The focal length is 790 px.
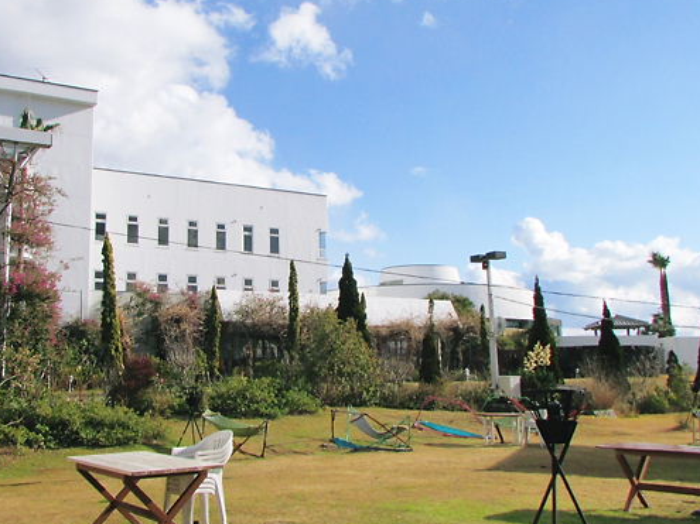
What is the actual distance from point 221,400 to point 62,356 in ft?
15.5

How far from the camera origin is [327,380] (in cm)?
2476

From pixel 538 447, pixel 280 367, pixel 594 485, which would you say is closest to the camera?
pixel 594 485

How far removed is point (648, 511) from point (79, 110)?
32904 millimetres

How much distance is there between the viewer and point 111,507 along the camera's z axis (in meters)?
7.03

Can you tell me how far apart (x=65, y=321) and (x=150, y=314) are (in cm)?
371

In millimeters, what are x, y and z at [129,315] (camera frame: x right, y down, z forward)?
(-9297, 2272, 32861)

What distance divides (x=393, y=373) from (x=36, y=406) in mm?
14656

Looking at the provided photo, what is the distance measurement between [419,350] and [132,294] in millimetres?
12446

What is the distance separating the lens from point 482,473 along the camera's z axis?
474 inches

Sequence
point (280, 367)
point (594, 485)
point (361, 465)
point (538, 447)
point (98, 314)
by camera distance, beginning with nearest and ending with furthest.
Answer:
point (594, 485) < point (361, 465) < point (538, 447) < point (280, 367) < point (98, 314)

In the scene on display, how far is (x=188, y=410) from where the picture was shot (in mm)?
19188

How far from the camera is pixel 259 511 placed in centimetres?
834

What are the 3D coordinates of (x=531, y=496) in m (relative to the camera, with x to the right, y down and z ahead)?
(2.12, 2.77, 9.72)

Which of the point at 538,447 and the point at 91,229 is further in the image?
the point at 91,229

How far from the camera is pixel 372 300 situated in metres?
39.5

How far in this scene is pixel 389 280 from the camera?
54.7 metres

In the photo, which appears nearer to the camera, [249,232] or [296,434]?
[296,434]

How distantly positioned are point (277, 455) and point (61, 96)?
1029 inches

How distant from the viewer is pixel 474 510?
8.58m

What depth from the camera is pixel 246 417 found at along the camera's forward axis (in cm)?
2024

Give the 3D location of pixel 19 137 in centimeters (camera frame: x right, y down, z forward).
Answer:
(-728, -274, 1684)

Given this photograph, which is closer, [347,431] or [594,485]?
[594,485]
